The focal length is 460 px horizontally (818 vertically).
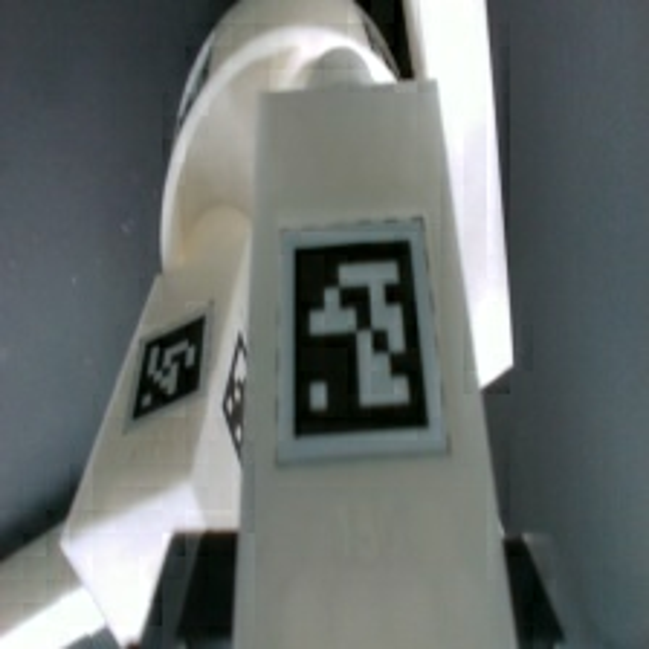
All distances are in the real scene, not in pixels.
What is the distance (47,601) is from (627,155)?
300 mm

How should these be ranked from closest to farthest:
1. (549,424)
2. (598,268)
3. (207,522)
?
(207,522), (598,268), (549,424)

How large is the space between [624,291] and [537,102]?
9.2 cm

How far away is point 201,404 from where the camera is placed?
0.424ft

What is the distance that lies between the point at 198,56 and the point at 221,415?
81 mm

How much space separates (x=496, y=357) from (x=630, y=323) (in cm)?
10.3

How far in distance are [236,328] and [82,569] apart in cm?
5.7

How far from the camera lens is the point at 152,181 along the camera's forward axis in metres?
0.19

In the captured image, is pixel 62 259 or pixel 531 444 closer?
pixel 62 259

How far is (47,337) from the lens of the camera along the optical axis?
20.5 centimetres

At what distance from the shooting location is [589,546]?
1.077 feet

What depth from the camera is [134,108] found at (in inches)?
6.89

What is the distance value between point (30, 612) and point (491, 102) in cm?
24.3

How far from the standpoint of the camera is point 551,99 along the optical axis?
7.80 inches

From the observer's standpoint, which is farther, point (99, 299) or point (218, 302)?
point (99, 299)

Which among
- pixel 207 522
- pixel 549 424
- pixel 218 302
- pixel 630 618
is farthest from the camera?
pixel 630 618

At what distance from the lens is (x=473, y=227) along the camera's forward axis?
0.580 ft

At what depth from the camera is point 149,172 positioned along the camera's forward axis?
0.605 ft

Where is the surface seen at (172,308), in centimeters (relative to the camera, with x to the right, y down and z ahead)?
(-5.3, -0.2, 15.4)

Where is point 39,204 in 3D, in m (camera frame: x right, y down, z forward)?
(-0.116, -0.026, 0.183)

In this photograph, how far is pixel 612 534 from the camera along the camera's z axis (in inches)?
12.89

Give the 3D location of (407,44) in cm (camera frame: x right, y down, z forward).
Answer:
(3.0, -6.0, 17.9)
